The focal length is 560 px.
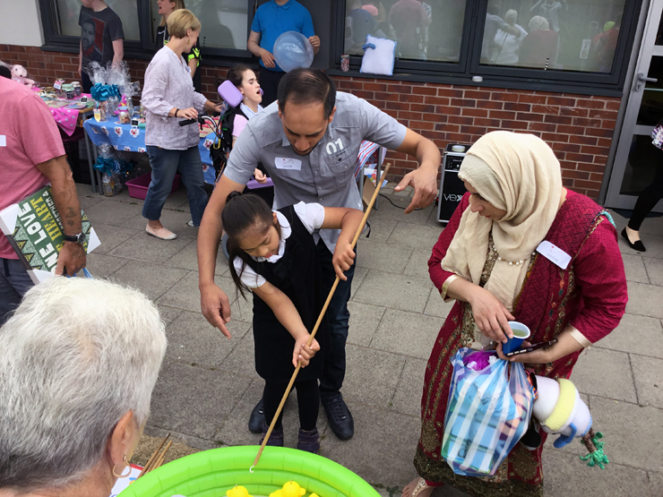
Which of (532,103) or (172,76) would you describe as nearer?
(172,76)

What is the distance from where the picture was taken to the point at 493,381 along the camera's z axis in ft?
6.40

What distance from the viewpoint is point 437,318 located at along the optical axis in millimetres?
4012

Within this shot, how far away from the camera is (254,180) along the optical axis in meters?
4.27

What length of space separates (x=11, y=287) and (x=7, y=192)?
45 cm

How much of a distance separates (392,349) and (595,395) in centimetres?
121

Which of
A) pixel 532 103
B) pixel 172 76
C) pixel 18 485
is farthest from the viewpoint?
pixel 532 103

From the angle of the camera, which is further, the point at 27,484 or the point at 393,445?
the point at 393,445

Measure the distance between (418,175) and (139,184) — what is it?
4642 mm

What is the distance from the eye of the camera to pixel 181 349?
3.59 metres

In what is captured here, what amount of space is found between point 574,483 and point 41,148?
286 centimetres

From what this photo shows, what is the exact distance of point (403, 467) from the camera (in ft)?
9.05

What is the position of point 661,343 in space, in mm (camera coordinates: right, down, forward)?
(2202, 633, 3740)

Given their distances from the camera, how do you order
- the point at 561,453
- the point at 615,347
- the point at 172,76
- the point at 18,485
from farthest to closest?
the point at 172,76, the point at 615,347, the point at 561,453, the point at 18,485

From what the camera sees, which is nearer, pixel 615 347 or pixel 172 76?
pixel 615 347

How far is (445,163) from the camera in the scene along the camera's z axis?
536cm

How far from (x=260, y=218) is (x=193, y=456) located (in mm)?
872

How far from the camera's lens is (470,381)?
1.96 metres

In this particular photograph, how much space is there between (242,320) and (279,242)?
186cm

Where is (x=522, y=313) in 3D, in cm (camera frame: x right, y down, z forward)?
(68, 23, 199)

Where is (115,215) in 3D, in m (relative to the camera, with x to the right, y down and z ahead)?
(-2.19, -0.34, 5.68)

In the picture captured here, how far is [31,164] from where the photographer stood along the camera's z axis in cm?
249

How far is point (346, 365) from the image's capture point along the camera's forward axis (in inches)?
137
